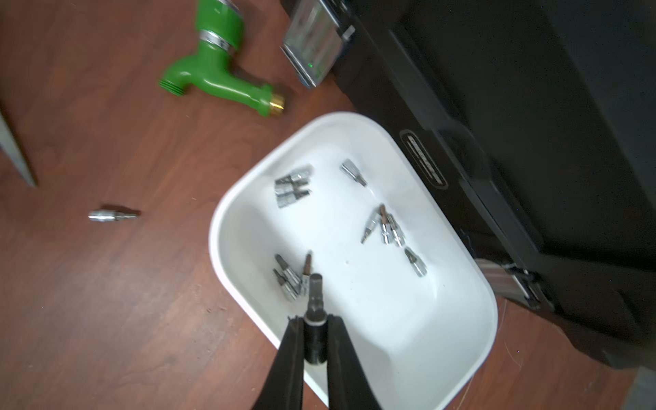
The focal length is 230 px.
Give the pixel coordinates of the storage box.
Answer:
(231, 248)

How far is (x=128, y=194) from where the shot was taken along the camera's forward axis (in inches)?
8.19

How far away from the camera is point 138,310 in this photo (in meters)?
0.213

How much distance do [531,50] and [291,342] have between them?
5.73 inches

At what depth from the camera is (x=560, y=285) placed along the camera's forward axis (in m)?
0.159

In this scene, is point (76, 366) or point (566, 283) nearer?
point (566, 283)

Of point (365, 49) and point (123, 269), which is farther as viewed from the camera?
point (123, 269)

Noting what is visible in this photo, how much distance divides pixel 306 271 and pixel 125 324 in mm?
171

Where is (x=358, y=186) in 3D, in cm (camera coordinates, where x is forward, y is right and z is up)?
(24.4, 4.5, 1.5)

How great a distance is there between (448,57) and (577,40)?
0.049 metres

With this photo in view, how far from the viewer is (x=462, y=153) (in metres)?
0.153

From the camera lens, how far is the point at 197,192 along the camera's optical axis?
0.717 feet

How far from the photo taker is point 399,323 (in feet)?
0.854

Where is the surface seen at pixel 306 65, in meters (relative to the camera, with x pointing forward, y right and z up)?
(0.199, -0.009, 0.110)

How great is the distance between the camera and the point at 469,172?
0.158 m

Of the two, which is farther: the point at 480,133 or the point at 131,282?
the point at 131,282

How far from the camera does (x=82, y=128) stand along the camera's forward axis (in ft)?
0.656

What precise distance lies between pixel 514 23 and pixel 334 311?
24.1cm
